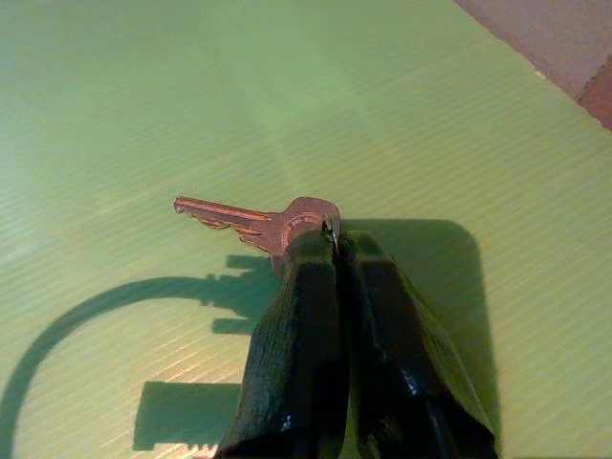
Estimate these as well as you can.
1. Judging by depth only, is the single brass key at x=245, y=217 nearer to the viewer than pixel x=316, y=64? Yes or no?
Yes.
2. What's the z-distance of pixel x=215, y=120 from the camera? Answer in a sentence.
The camera sees pixel x=215, y=120 at a depth of 14.1cm.
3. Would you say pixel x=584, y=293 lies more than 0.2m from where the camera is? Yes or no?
No.
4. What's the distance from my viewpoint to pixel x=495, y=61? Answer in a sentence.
The estimated depth of pixel x=495, y=61 from the camera is 15.0cm.
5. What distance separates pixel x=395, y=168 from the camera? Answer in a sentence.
The distance between the lens and pixel x=395, y=168 is 13.2cm.
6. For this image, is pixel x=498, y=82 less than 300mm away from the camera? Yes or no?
Yes.
